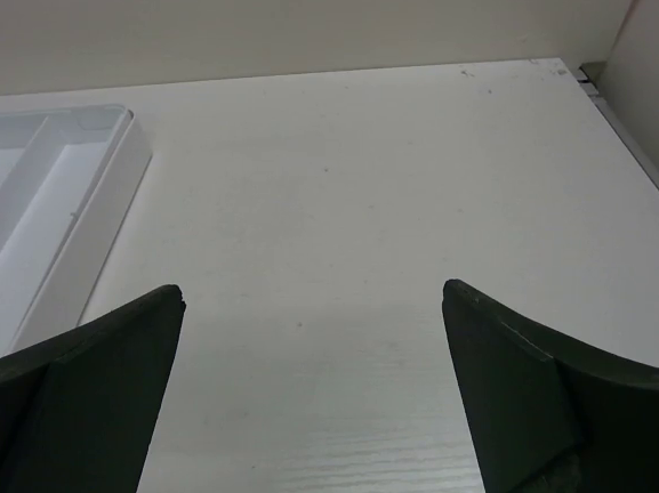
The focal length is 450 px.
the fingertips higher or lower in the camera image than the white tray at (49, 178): Lower.
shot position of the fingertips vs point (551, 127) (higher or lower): Lower.
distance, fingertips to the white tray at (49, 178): 14 inches.
